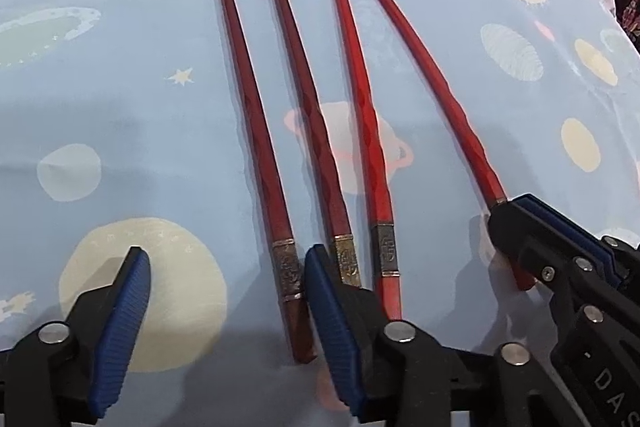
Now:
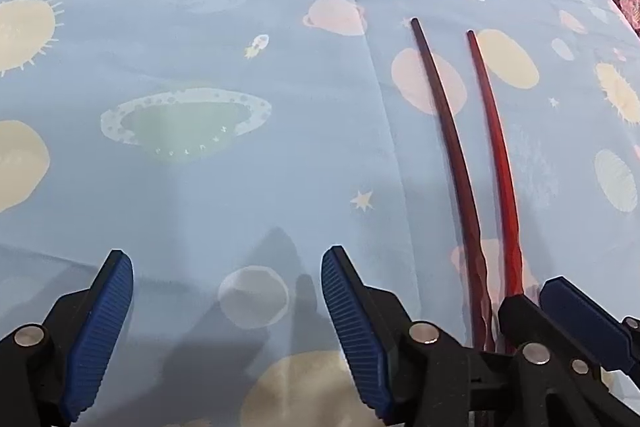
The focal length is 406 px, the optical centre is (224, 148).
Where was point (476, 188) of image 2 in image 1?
[314, 56]
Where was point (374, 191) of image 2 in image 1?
[194, 68]
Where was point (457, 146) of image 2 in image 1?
[292, 22]
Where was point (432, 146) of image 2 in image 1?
[264, 24]
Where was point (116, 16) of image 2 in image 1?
out of view
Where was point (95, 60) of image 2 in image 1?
out of view
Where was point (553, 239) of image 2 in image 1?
[423, 101]
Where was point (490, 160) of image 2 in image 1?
[336, 32]
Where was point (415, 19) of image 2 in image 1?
out of view
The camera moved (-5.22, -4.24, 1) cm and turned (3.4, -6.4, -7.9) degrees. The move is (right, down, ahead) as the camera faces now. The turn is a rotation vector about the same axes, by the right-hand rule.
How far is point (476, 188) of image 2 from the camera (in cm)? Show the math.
Same point in image 1: (314, 56)
Lens distortion: too large to triangulate
Estimated depth ≈ 16.3 cm
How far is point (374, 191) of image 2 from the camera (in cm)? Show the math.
Same point in image 1: (194, 68)
Lens distortion: too large to triangulate
Estimated depth ≈ 16.1 cm
